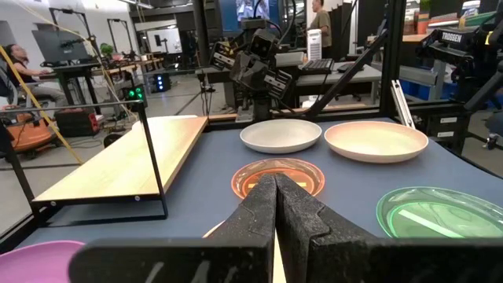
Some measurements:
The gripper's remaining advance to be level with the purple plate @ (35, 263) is five inches.
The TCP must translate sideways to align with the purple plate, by eleven inches left.
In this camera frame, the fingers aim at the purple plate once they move down.
